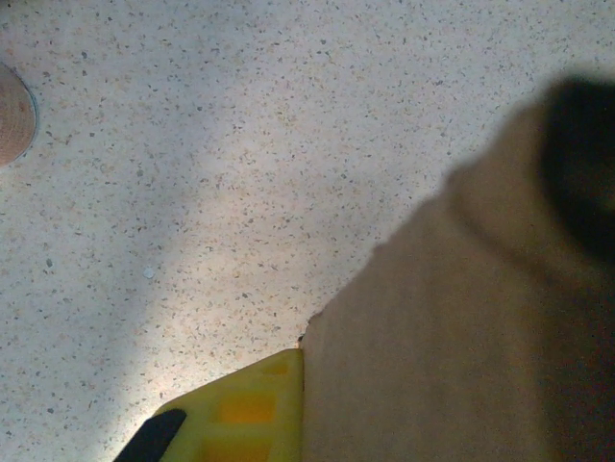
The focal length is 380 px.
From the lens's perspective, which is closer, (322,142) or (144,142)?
(144,142)

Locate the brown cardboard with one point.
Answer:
(452, 337)

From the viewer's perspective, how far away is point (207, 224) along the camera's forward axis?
280 mm

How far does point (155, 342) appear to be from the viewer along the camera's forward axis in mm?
278

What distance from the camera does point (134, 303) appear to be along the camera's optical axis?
0.888 feet

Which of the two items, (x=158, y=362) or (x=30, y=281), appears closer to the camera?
(x=30, y=281)

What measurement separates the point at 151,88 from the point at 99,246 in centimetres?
11.7

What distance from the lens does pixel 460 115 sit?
0.333 meters

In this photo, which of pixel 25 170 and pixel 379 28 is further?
pixel 379 28

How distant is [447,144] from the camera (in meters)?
0.332

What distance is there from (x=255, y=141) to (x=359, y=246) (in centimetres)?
12.1

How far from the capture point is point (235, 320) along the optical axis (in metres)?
0.293

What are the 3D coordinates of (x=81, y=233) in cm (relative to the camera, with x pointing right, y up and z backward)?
(-15.6, -0.2, -25.7)

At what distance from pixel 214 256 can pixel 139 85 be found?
13.2 cm

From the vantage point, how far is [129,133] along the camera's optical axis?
25.9 cm

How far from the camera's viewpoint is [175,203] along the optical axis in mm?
272

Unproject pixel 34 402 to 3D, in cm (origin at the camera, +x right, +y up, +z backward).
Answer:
(-19.1, -12.0, -25.8)

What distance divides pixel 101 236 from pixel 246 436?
0.245 m
